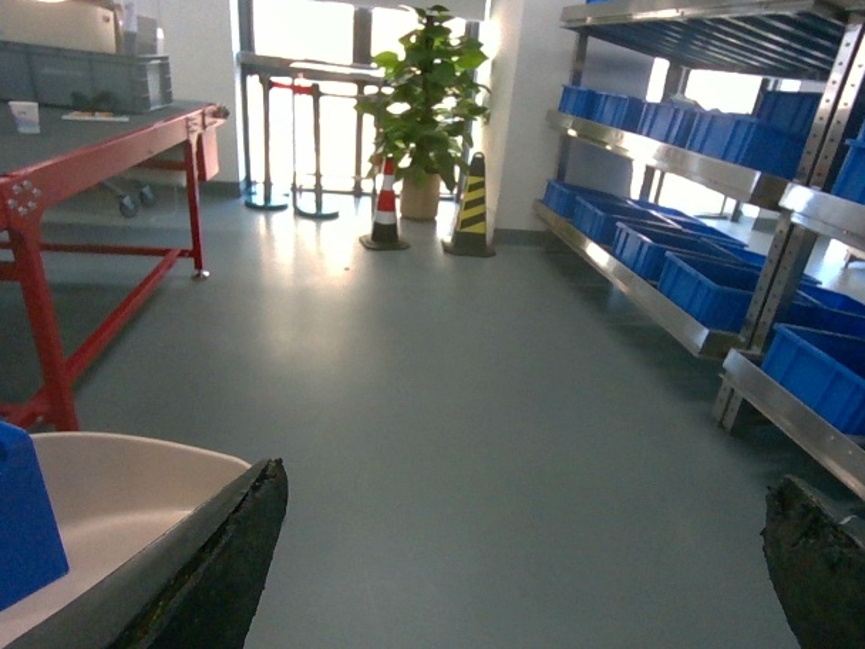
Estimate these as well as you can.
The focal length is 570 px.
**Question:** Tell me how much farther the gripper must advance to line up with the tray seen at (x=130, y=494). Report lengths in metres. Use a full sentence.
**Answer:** The fingertips would come level with the tray seen at (x=130, y=494) after a forward move of 0.125 m.

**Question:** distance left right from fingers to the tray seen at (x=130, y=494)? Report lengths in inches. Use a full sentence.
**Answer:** Measured sideways from the fingers, the position of the tray seen at (x=130, y=494) is 7.2 in left.

